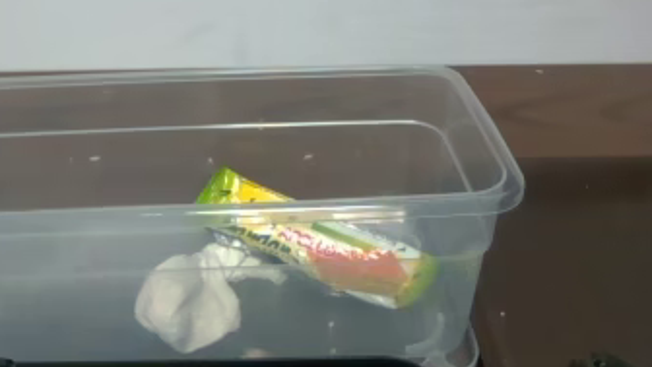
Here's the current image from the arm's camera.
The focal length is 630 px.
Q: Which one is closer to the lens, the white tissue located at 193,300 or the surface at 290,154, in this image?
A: the white tissue located at 193,300
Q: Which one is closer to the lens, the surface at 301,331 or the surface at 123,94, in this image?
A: the surface at 301,331
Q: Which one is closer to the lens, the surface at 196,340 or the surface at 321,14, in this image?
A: the surface at 196,340
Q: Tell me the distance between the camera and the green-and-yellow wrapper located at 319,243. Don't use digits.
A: ten inches
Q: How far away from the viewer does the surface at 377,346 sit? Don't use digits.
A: twelve inches
